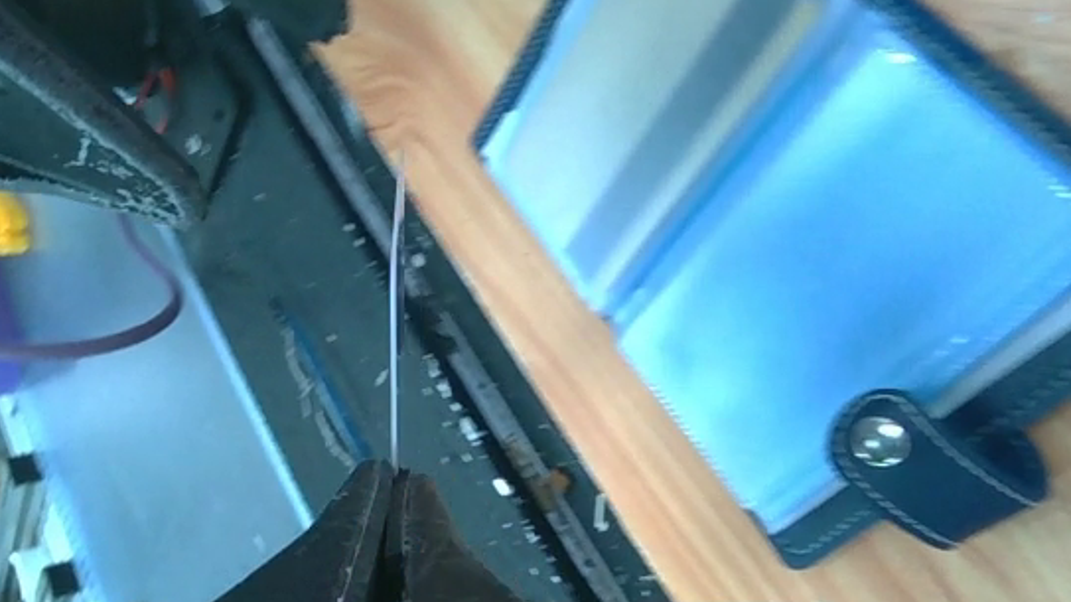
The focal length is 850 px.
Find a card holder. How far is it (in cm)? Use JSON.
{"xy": [874, 263], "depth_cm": 17.4}
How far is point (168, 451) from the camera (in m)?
0.516
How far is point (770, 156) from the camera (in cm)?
18.6
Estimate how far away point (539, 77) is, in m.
0.234
